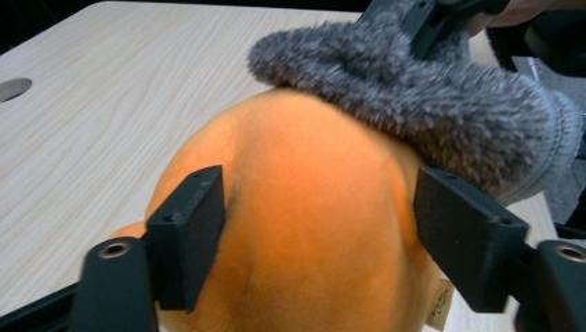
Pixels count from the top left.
Q1. what depth is the plush toy at (x=304, y=228) at
[mm] Format: JSON
A1. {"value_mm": 91}

Q2. Please tell me the depth of the spot at pixel (x=190, y=170) as seen from the camera. [mm] Format: JSON
A2. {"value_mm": 94}

Q3. Which object, the spot at pixel (x=242, y=56) or the spot at pixel (x=466, y=107), has more distance to the camera? Format: JSON
A3. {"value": "spot at pixel (x=242, y=56)"}

Q4. I need to know which of the spot at pixel (x=82, y=244) and the spot at pixel (x=389, y=242) is farther from the camera. Format: JSON
A4. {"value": "spot at pixel (x=82, y=244)"}

Q5. the depth at the spot at pixel (x=130, y=33)? [mm] Format: JSON
A5. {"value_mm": 409}

